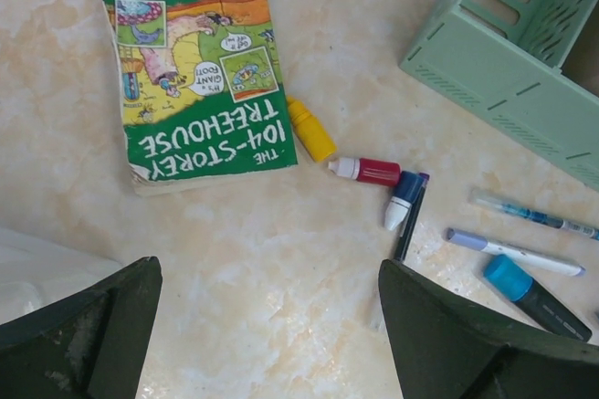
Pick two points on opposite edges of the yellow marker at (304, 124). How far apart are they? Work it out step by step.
True size ≈ 6.0 cm
Edge pixels: (286, 98), (327, 156)
Size in pixels = sqrt((327 - 286)^2 + (156 - 98)^2) = 71 px
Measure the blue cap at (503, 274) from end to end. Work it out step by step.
True size ≈ 3.7 cm
Edge pixels: (490, 263), (525, 292)
Size in pixels = sqrt((525 - 490)^2 + (292 - 263)^2) = 45 px
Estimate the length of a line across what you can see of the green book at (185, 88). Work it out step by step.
True size ≈ 12.6 cm
Edge pixels: (121, 98), (280, 75)
Size in pixels = sqrt((280 - 121)^2 + (98 - 75)^2) = 161 px
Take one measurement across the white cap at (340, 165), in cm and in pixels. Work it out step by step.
True size ≈ 2.5 cm
Edge pixels: (329, 163), (359, 170)
Size in pixels = sqrt((359 - 329)^2 + (170 - 163)^2) = 31 px
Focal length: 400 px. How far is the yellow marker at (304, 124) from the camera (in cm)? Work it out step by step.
Depth = focal length * true size / size in pixels = 400 * 6.0 / 71 = 33.8 cm
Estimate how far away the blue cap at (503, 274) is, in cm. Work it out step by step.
Depth = focal length * true size / size in pixels = 400 * 3.7 / 45 = 32.9 cm
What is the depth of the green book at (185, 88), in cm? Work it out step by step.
Depth = focal length * true size / size in pixels = 400 * 12.6 / 161 = 31.3 cm
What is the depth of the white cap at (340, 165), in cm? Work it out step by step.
Depth = focal length * true size / size in pixels = 400 * 2.5 / 31 = 32.3 cm
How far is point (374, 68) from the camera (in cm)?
34.7
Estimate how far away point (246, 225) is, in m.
0.34
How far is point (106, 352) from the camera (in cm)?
10.1
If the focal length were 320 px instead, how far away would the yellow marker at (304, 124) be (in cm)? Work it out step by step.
Depth = focal length * true size / size in pixels = 320 * 6.0 / 71 = 27.0 cm
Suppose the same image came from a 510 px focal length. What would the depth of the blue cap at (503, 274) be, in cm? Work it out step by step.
Depth = focal length * true size / size in pixels = 510 * 3.7 / 45 = 41.9 cm
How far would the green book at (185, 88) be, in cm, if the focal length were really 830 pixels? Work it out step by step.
Depth = focal length * true size / size in pixels = 830 * 12.6 / 161 = 65.0 cm
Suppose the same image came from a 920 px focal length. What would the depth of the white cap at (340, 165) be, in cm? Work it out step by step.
Depth = focal length * true size / size in pixels = 920 * 2.5 / 31 = 74.2 cm
